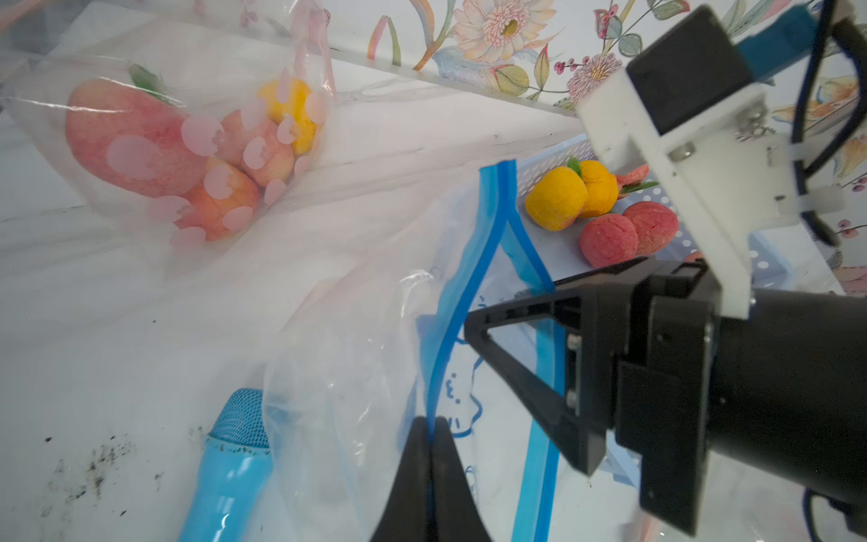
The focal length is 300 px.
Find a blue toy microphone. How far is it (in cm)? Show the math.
Position in the image: (230, 450)
Endpoints: (201, 460), (267, 479)
Apparent size = √((267 − 201)² + (479 − 460)²) = 69 px
Actual size ≈ 3.9 cm
Distance = focal length × actual size ÷ apparent size = 300 × 3.9 ÷ 69 = 17.0 cm
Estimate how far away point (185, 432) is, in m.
0.216
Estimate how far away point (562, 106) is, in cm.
52.9
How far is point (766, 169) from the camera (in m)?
0.096
